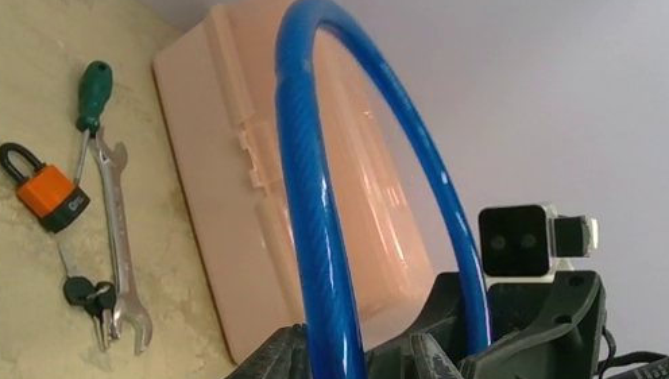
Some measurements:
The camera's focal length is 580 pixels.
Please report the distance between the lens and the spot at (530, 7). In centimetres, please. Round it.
Roughly 79 centimetres.
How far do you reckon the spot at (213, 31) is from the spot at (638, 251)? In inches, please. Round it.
Roughly 23 inches.
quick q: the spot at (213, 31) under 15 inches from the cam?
No.
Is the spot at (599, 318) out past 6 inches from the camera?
Yes.
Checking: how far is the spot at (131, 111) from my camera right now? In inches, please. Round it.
Roughly 26 inches.
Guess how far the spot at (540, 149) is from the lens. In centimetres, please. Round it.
Roughly 75 centimetres.
